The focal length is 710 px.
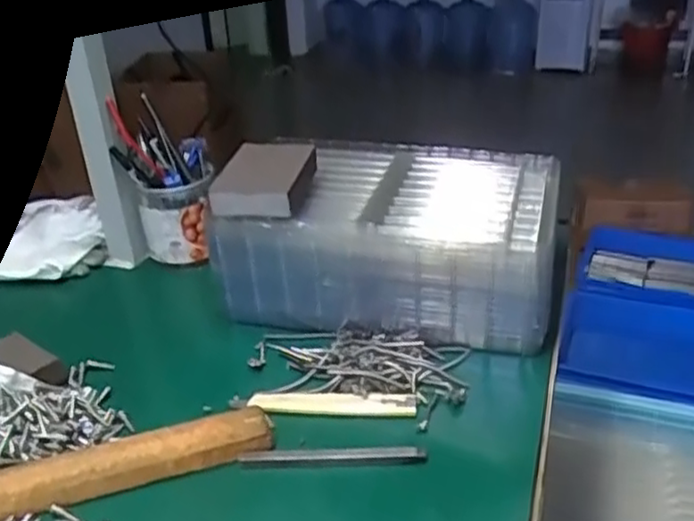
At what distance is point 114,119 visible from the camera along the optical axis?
0.64 meters

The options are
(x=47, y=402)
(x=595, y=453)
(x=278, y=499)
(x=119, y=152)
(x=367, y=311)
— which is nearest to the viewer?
(x=278, y=499)

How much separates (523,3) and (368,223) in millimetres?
1750

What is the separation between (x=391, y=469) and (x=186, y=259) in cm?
32.3

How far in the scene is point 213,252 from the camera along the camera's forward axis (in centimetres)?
58.6

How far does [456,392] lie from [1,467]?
0.31 metres

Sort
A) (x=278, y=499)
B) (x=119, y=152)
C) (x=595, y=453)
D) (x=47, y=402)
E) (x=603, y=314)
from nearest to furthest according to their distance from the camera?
(x=278, y=499)
(x=47, y=402)
(x=119, y=152)
(x=595, y=453)
(x=603, y=314)

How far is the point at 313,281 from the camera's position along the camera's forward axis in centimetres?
56.6

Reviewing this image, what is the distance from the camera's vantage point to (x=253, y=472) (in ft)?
1.52

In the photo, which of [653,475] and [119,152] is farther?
[653,475]

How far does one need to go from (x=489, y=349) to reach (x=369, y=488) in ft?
0.54

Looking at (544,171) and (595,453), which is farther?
(595,453)

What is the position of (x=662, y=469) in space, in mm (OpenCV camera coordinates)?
(357, 237, 803)

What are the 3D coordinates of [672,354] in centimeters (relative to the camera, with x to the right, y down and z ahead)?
(66.6, 19.3, 145.3)

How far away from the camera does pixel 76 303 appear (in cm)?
73.0

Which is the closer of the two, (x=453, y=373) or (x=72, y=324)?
(x=453, y=373)

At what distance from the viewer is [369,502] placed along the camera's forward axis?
44.6 centimetres

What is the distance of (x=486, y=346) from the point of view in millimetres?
563

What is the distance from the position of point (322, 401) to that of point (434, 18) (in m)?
2.08

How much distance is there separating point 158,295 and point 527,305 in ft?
1.26

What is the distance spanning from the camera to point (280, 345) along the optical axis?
0.59m

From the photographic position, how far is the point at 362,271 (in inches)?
21.59

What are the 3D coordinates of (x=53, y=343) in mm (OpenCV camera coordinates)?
(-316, 89, 764)
